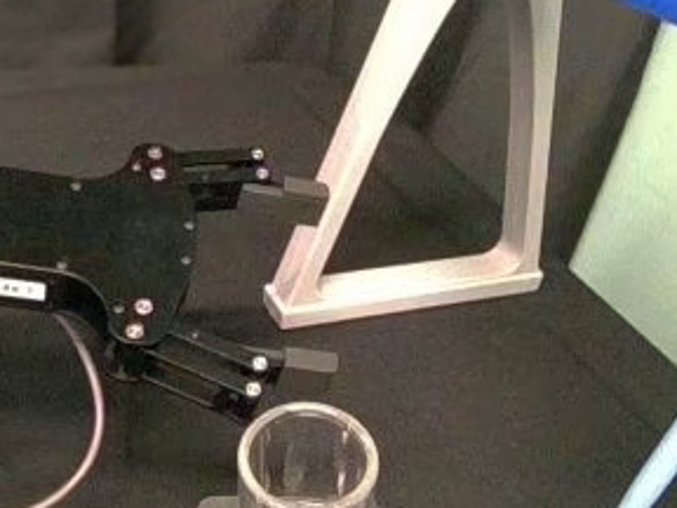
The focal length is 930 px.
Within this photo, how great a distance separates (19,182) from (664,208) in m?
0.738

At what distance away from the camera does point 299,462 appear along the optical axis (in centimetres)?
14.0

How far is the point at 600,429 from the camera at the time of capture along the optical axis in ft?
1.522

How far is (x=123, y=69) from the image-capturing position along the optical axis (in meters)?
0.744

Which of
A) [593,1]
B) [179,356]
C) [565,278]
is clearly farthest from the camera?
[593,1]

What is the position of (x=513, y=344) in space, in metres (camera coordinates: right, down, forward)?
(0.092, 0.048, 0.511)

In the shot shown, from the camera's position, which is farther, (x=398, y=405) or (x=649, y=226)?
(x=649, y=226)

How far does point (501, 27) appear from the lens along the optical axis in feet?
2.896

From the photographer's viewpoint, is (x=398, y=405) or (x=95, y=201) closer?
(x=95, y=201)

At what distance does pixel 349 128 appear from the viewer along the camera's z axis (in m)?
0.449

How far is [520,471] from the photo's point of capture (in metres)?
0.431

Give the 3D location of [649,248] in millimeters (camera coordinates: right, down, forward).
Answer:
(299, -7, 946)

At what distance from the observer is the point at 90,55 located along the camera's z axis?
0.734m

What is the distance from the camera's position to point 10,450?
376 millimetres

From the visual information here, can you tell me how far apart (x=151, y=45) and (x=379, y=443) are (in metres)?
0.461

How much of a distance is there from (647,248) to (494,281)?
0.460 meters

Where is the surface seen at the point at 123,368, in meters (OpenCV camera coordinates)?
(-0.073, 0.039, 0.308)

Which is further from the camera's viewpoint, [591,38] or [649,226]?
[649,226]

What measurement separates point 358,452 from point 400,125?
1.984ft

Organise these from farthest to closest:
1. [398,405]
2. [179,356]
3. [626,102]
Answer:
[626,102]
[398,405]
[179,356]

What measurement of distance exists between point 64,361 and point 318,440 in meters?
0.317

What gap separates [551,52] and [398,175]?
0.203 meters

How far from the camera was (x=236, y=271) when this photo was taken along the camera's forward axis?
521 mm
